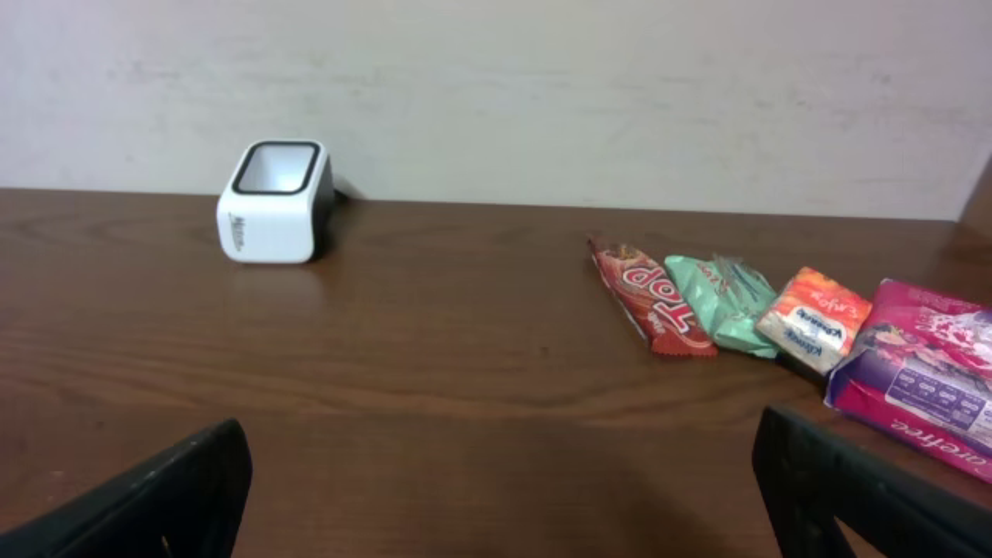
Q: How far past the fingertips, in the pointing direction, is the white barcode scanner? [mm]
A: 371 mm
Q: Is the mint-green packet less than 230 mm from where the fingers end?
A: no
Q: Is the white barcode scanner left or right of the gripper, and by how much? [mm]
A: left: 198 mm
